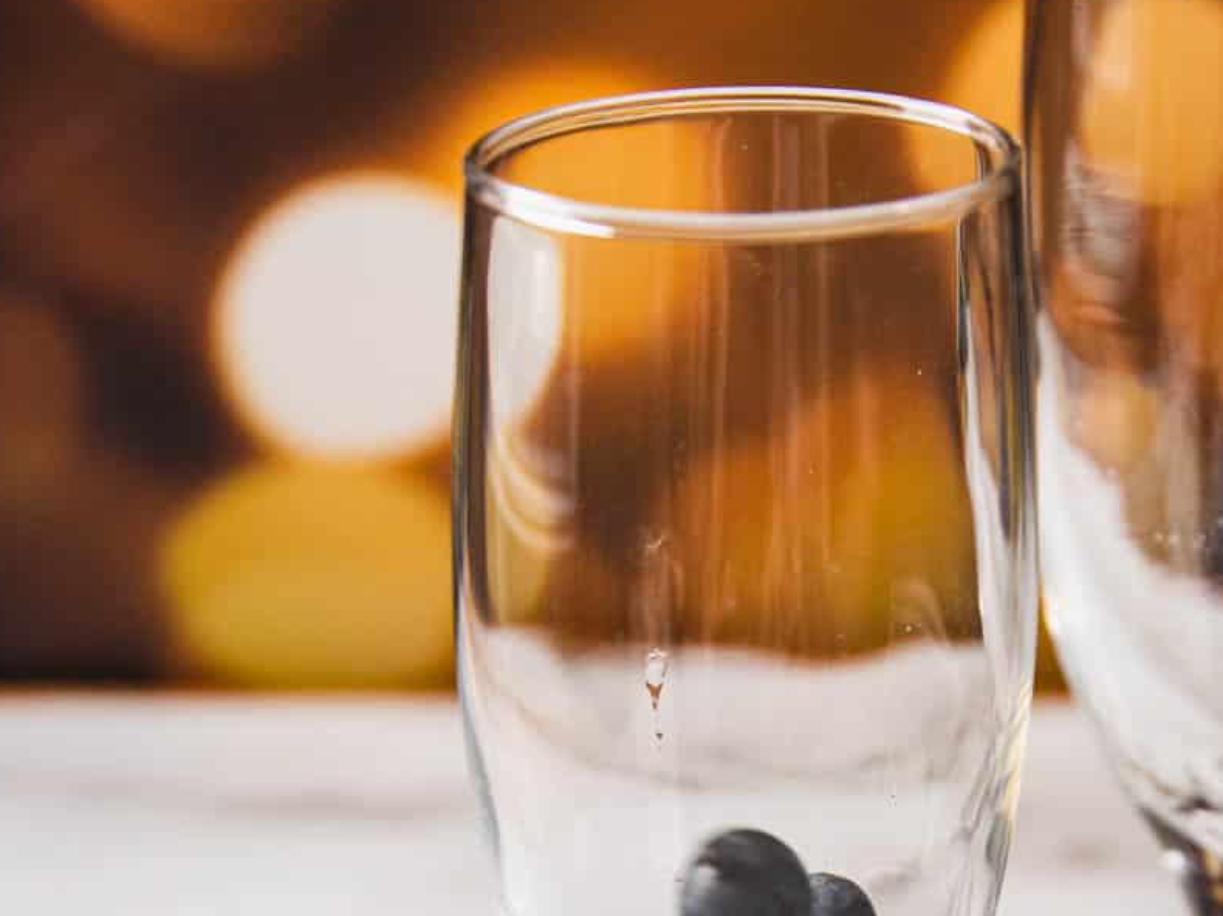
* **longest extent of the glass rim near (739, 223) (inches):** 2.0
* **the glass rim near (739, 223) depth (from camera) (inches):** 18.8
